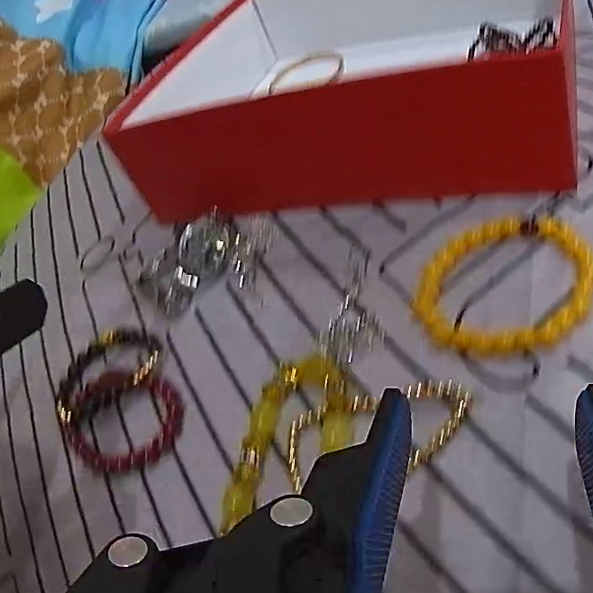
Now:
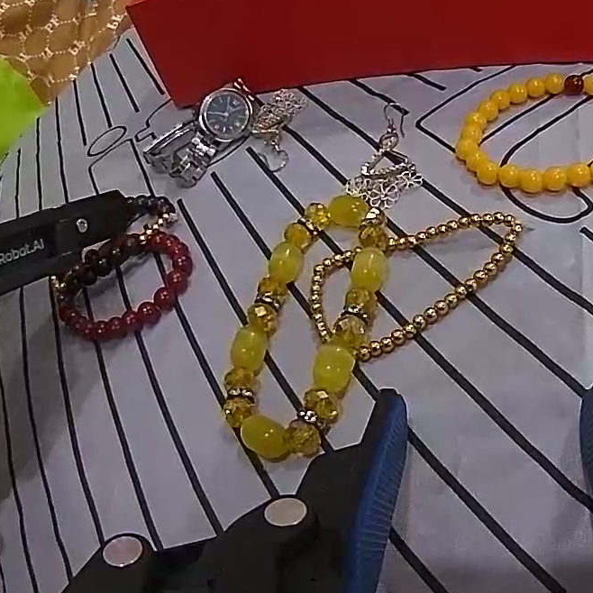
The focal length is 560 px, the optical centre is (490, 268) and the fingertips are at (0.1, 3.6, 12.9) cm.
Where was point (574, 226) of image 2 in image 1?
[520, 394]
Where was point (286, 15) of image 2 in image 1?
[253, 153]
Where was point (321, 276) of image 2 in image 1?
[295, 434]
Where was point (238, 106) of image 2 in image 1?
[214, 241]
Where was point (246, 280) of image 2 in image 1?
[232, 432]
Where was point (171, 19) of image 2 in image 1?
[147, 149]
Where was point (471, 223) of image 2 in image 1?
[426, 389]
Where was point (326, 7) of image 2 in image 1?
[290, 147]
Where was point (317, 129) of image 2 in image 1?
[289, 269]
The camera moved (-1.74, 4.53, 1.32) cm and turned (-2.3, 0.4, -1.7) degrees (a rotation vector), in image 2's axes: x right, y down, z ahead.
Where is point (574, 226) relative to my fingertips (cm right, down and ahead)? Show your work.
Same point in image 1: (520, 394)
Lens distortion: small
With the camera's turn undone = (520, 394) rotated by (2.3, -0.4, 1.7) degrees = (512, 371)
Shift in y = 371 − 226 = 145 px
Pixels from centre = 371 − 268 = 103 px
Depth = (focal length × move down − pixels from centre × move ahead) ÷ shift = (560 × 4.53 − 103 × 1.32) ÷ 145 = (2536.8 − 135.96) ÷ 145 = 2400.84 ÷ 145 = 16.6 cm
Right of the camera = (x − centre x) × depth ÷ focal length = (574 − 490) × 16.6 ÷ 560 = 2.5 cm
Down from the camera = (y − centre y) × depth ÷ focal length = (226 − 268) × 16.6 ÷ 560 = -1.2 cm
From the fingertips = (right, down, depth) − fingertips = (2.5, -1.2, 16.6) − (0.1, 3.6, 12.9) = (2.4, -4.8, 3.7) cm
Would closing now pinch that exact spot? no
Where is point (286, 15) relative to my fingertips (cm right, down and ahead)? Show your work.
Same point in image 1: (253, 153)
Lens distortion: too large to triangulate
Depth ≈ 21.0 cm
Right of the camera ≈ -8.7 cm
Down from the camera ≈ -10.8 cm
From the fingertips = (right, down, depth) − fingertips = (-8.7, -10.8, 21.0) − (0.1, 3.6, 12.9) = (-8.8, -14.4, 8.1) cm
Would closing now pinch that exact spot? no
